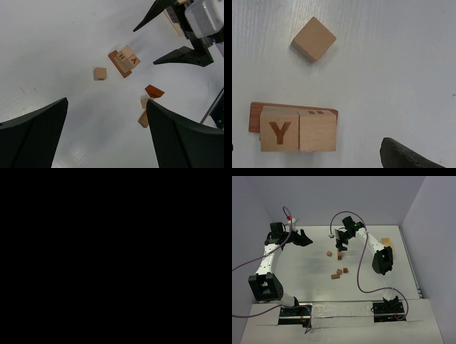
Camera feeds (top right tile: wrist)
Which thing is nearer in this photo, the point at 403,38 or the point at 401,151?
the point at 401,151

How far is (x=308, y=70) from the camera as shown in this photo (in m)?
0.28

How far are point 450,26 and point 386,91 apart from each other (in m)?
0.10

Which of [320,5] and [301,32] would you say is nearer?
[301,32]

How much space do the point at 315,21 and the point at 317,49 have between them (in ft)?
0.09

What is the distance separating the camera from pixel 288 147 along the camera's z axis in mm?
201

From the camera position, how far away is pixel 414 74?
1.013 ft

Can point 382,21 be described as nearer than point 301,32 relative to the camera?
No

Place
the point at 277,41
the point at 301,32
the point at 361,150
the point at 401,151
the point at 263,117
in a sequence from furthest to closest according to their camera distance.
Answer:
the point at 361,150, the point at 277,41, the point at 301,32, the point at 263,117, the point at 401,151

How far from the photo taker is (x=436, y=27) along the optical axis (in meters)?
0.31

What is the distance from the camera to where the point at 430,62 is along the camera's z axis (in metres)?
0.31

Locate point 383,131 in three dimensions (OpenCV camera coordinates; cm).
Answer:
(4.4, 5.4, 30.1)

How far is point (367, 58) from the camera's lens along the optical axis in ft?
0.97

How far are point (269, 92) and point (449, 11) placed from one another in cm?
22.0

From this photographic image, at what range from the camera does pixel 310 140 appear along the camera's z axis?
20.5 cm

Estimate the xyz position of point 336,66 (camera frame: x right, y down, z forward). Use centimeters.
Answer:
(-0.9, -1.9, 28.5)

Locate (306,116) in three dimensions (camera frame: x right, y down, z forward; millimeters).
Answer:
(-30, 25, 205)

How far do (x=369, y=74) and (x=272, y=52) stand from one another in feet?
0.35

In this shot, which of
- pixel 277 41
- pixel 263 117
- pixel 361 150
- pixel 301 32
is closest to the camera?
pixel 263 117

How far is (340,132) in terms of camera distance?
0.947 ft

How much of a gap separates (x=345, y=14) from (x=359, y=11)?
1.6 centimetres

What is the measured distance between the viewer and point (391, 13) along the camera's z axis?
11.81 inches

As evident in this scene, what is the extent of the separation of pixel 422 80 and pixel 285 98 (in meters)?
0.16
